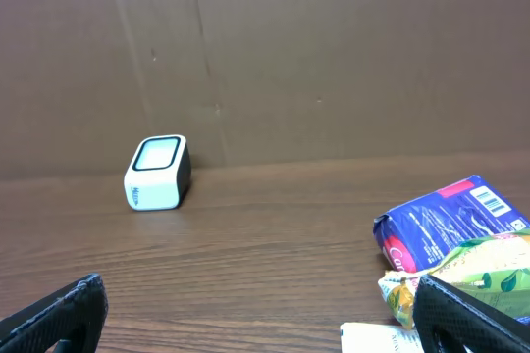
The barcode @ x=495, y=205 closer than 20 cm to the fingertips? (yes/no) no
The green packet @ x=510, y=268 closer than 10 cm to the fingertips? (yes/no) no
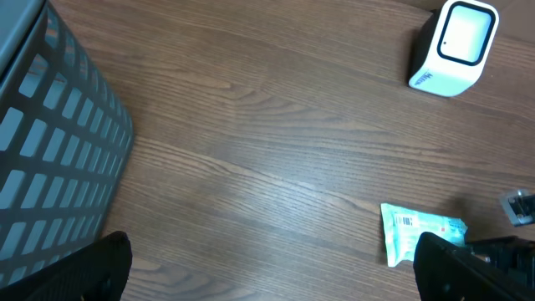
The teal wipes packet @ x=405, y=222 closer than 20 cm to the fingertips? (yes/no) no
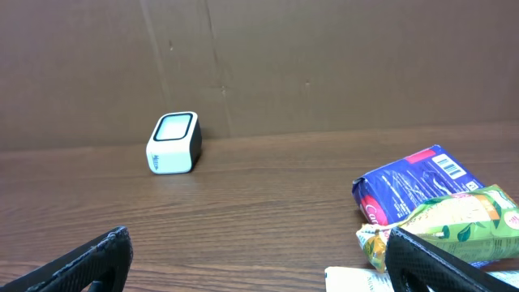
The green packet @ x=465, y=221 closer than 27 cm to the fingertips? (yes/no) yes
